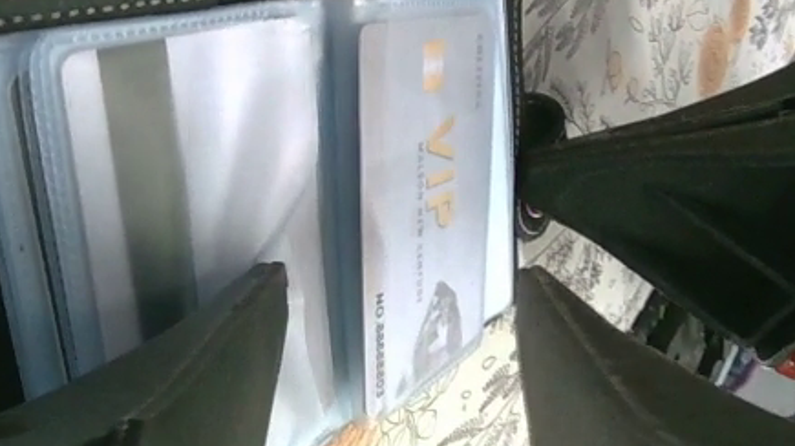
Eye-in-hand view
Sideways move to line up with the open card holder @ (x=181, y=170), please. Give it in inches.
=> 1.4 inches left
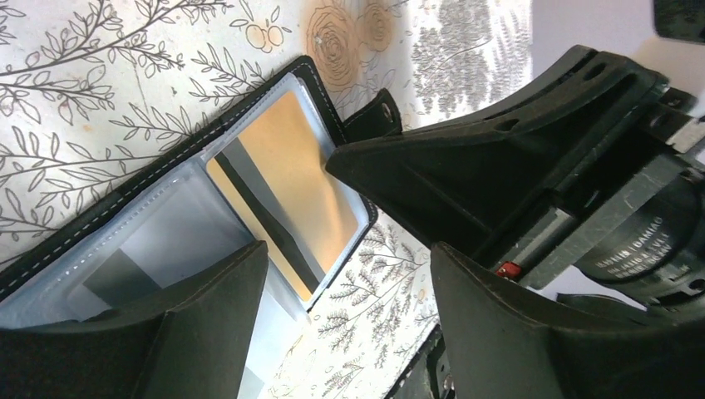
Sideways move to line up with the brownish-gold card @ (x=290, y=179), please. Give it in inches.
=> 1.0 inches left
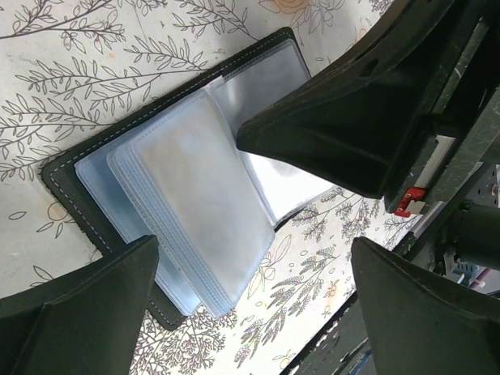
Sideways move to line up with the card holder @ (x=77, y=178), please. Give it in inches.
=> 3.0 inches left
